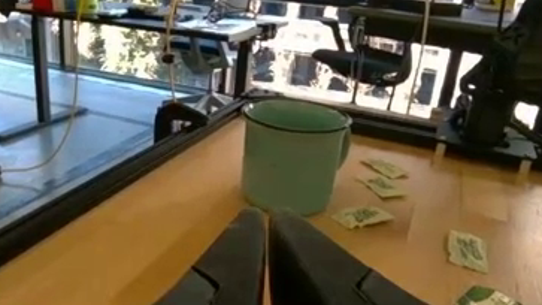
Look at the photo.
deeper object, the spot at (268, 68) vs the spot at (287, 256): spot at (268, 68)
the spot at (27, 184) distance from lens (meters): 1.93
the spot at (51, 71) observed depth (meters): 3.46
